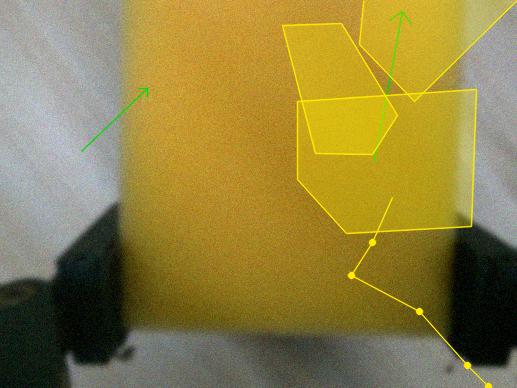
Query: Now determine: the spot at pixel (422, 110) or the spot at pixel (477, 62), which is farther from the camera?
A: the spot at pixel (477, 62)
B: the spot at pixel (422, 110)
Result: A
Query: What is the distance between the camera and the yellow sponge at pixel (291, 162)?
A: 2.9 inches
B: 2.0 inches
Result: A
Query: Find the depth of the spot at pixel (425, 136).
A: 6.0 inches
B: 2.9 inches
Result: B
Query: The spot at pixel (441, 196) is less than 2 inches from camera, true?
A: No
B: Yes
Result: A
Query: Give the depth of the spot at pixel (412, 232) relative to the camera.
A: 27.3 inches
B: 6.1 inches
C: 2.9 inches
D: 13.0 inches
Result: C
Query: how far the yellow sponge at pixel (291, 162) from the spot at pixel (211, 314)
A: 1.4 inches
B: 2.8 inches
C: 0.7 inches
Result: A
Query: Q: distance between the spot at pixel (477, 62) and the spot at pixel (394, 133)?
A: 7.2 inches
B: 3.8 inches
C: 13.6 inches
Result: B
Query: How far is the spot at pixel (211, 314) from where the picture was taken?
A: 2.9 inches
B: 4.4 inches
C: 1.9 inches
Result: A
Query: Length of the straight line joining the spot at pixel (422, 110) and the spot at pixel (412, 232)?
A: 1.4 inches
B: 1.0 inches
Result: B
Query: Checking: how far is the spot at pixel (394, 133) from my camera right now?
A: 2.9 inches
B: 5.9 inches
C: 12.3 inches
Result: A
